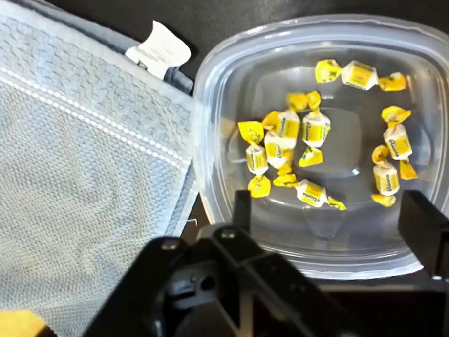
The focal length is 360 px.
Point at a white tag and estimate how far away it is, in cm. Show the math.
Pixel: (162, 53)
Edges: (146, 69), (174, 34)
Span in pixels = √((174 - 146)² + (69 - 34)²) = 45 px
Real span ≈ 3.2 cm
Depth = focal length × real span / span in pixels = 360 × 3.2 / 45 = 25.6 cm
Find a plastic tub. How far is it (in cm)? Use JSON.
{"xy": [342, 245], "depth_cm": 27.1}
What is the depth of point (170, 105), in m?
0.27
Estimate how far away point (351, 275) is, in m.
0.26
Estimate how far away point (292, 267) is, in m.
0.10
